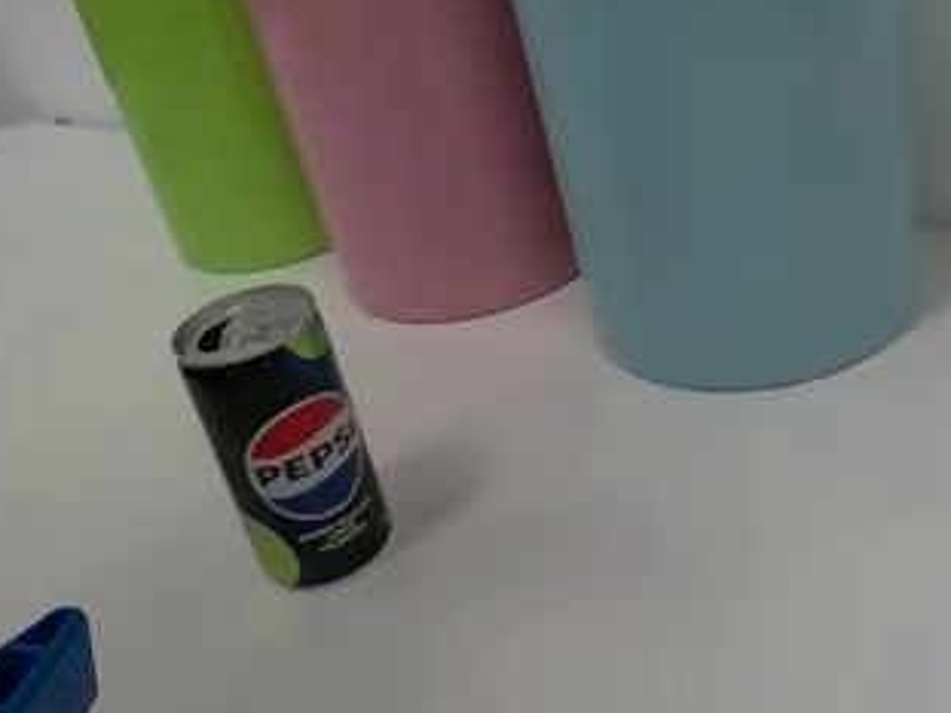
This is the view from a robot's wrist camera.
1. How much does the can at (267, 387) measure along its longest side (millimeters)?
Approximately 110 mm
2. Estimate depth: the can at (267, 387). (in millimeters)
Approximately 405 mm
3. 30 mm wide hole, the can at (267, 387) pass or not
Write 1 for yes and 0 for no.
0
